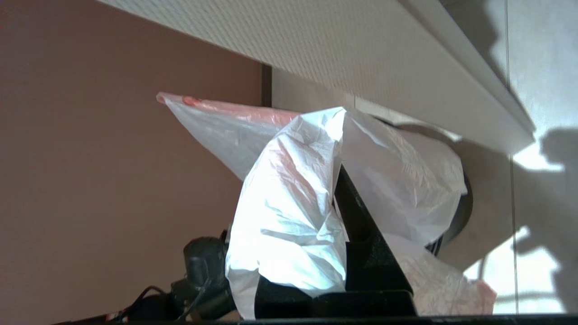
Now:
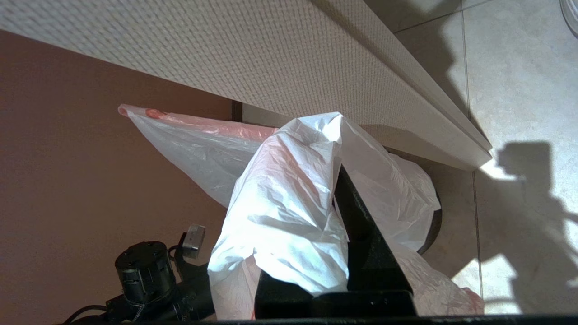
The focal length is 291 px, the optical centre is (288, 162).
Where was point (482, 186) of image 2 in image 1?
[521, 172]
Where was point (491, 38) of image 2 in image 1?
[537, 15]
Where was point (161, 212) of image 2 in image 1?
[195, 194]
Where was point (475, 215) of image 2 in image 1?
[511, 201]
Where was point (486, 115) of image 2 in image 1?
[528, 98]
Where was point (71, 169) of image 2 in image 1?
[114, 152]
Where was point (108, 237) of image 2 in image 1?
[148, 216]
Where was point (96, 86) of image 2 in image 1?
[135, 74]
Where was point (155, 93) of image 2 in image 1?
[188, 79]
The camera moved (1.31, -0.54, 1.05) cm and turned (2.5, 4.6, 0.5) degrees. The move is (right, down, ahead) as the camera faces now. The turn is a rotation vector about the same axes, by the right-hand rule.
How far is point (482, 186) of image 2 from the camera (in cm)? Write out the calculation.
Same point in image 1: (521, 172)
Lens distortion: small
Corrected for the turn = (521, 172) rotated by (-2.5, -4.6, -0.5) degrees = (485, 182)
Shift in y = 182 - 186 = -4 px, too small to triangulate
Estimated depth: about 47.5 cm
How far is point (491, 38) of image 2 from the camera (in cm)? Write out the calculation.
Same point in image 1: (537, 15)
Lens distortion: small
Corrected for the turn = (537, 15) rotated by (-2.5, -4.6, -0.5) degrees = (494, 37)
Shift in x = 494 - 491 = 3 px, too small to triangulate
Estimated depth: about 48.5 cm
